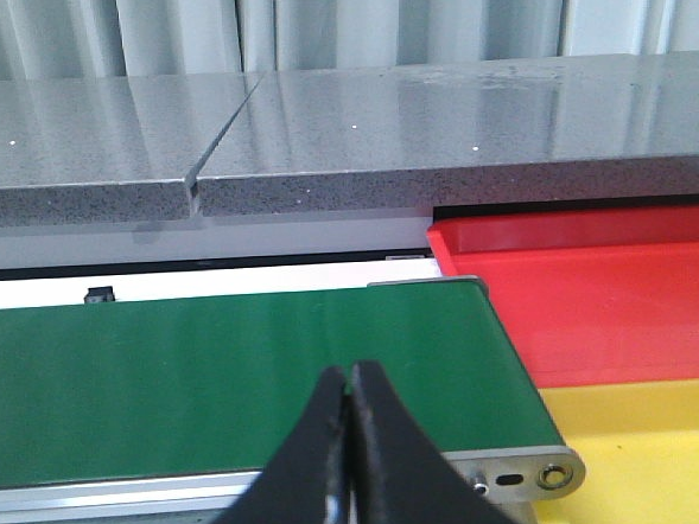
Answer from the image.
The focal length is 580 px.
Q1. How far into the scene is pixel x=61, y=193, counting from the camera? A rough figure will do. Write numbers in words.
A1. five hundred five millimetres

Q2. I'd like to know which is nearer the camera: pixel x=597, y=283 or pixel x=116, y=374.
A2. pixel x=116, y=374

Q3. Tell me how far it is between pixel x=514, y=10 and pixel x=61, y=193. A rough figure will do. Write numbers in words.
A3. eight hundred eleven millimetres

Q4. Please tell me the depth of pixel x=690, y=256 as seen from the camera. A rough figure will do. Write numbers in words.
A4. five hundred twenty-nine millimetres

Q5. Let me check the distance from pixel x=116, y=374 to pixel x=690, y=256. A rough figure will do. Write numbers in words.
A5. four hundred eighty-seven millimetres

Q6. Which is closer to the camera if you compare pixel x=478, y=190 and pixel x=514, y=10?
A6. pixel x=478, y=190

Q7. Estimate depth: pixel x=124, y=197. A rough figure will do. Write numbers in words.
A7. five hundred seven millimetres

